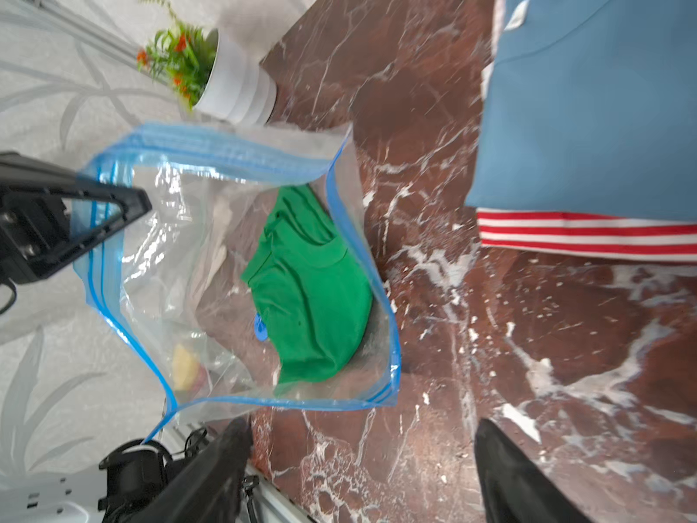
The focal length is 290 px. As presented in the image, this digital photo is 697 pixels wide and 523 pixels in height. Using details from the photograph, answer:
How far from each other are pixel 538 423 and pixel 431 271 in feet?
0.427

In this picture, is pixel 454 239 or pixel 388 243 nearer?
pixel 454 239

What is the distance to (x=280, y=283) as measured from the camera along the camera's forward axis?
41.3 centimetres

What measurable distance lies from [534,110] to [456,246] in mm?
109

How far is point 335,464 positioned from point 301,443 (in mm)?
62

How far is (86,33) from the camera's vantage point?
650mm

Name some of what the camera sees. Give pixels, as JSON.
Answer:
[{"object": "round blue valve", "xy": [259, 327]}]

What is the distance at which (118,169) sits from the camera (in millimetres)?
192

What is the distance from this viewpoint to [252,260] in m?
0.493

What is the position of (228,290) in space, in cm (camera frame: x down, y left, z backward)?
(5.2, 23.1, -57.8)

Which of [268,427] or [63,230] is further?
[268,427]

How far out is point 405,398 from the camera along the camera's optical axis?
0.268 metres

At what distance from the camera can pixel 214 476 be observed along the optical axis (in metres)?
0.074

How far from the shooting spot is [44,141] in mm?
614

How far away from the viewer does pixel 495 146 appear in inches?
7.66

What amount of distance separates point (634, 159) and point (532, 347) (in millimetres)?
120

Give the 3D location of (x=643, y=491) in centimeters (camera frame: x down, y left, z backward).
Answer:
(11.7, -16.1, -15.4)

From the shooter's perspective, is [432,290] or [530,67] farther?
[432,290]
